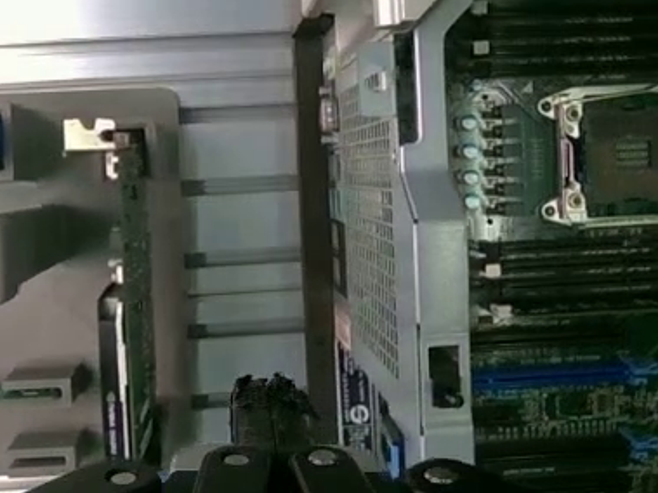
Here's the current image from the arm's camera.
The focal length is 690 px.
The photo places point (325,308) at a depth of 37.2 centimetres.
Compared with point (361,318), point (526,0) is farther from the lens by 6.2 centimetres.
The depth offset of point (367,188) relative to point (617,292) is -11.4 centimetres.
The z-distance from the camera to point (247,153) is 37.3 centimetres.
